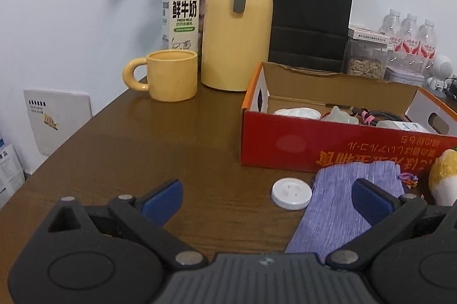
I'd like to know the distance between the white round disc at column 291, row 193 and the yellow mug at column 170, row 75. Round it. roughly 0.30 m
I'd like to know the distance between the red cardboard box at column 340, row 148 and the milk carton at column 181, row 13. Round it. roughly 0.46 m
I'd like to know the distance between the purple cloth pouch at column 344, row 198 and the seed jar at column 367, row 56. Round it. roughly 0.49 m
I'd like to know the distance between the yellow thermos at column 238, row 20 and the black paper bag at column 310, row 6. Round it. roughly 0.22 m
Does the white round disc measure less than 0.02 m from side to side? no
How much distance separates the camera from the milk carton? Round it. roughly 0.54 m
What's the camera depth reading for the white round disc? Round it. roughly 0.26 m
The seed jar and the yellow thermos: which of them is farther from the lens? the seed jar
